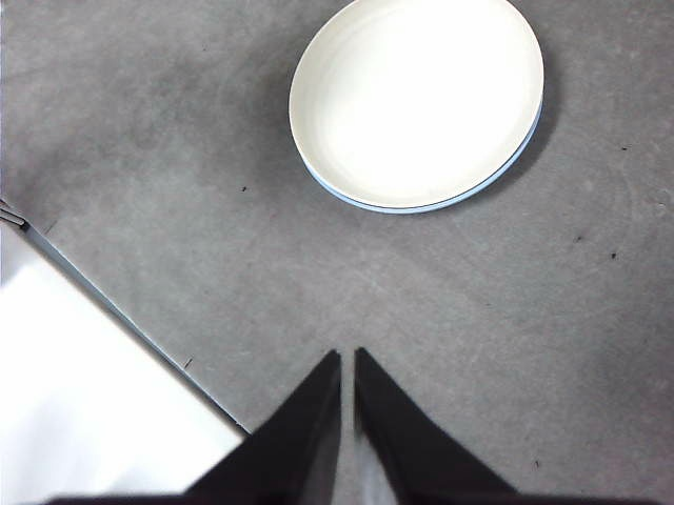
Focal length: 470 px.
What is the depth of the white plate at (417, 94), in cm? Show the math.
Actual span ~ 19.8 cm
Opposite edges: (290, 106), (540, 106)
Apparent span = 540 - 290 = 250 px
Distance from the camera = focal length * actual span / apparent span = 470 * 19.8 / 250 = 37.2 cm
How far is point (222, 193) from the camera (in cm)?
43.5
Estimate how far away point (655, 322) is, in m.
0.307
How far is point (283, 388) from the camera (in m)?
0.358
